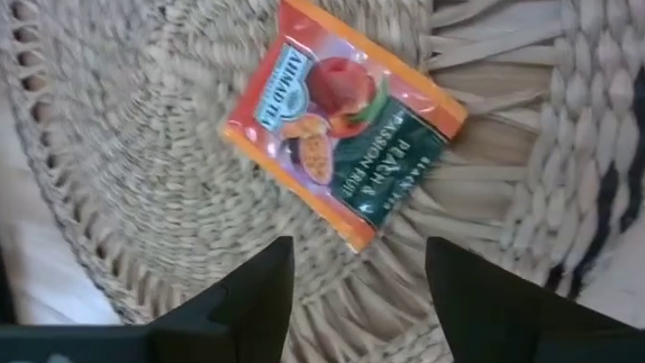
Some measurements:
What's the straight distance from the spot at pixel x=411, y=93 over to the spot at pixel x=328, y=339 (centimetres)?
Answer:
Around 11.0 centimetres, point to point.
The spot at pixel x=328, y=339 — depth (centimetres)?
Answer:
About 16.0 centimetres.
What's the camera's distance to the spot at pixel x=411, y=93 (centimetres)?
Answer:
That's 11.7 centimetres.
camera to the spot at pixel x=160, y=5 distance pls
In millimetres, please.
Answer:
Maybe 169 millimetres.
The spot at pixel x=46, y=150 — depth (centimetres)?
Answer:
The depth is 26.0 centimetres.
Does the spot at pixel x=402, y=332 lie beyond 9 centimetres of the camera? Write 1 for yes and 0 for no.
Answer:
1
